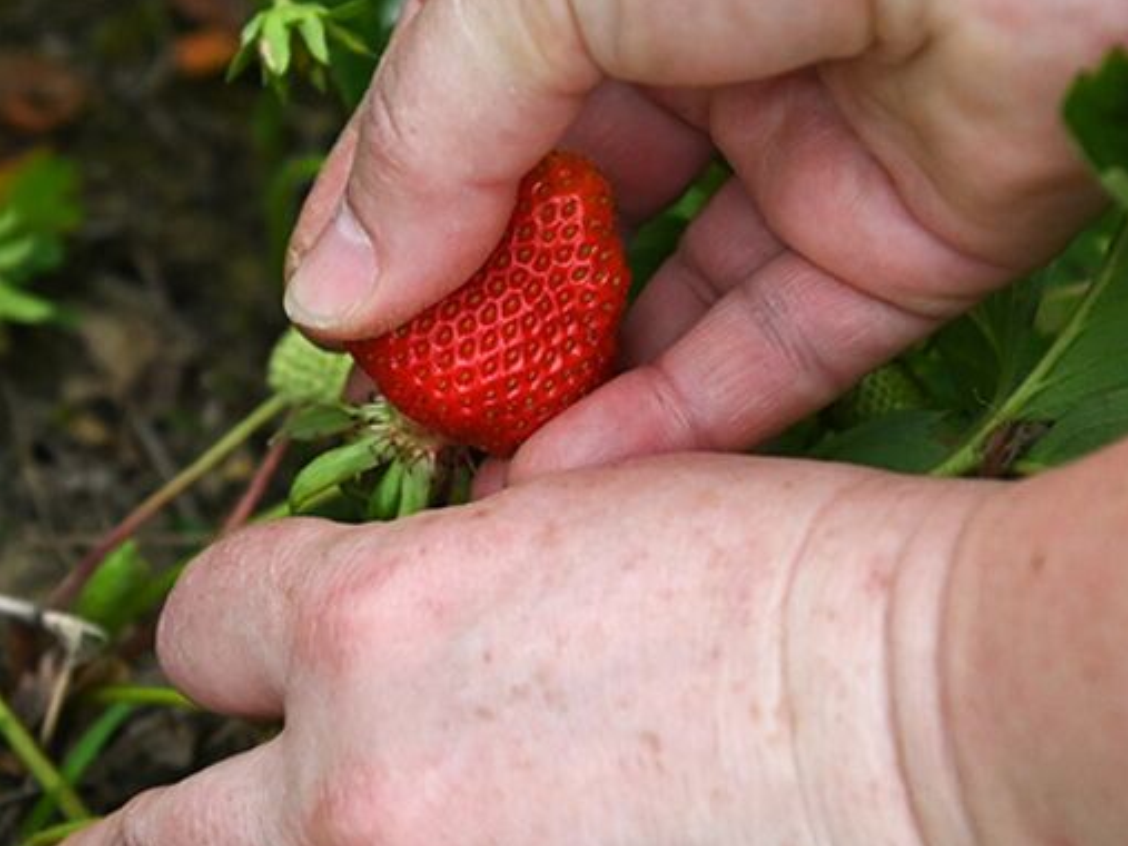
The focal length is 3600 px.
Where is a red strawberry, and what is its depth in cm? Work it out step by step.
Pixel: (517, 319)
Edges: (432, 428), (608, 181)
Apparent size = √((608 − 432)² + (428 − 181)²) = 303 px
True size ≈ 3.8 cm
Depth = focal length × true size ÷ apparent size = 3600 × 3.8 ÷ 303 = 45.1 cm
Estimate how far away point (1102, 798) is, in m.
0.373
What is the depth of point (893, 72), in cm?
43.1
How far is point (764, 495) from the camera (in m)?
0.413
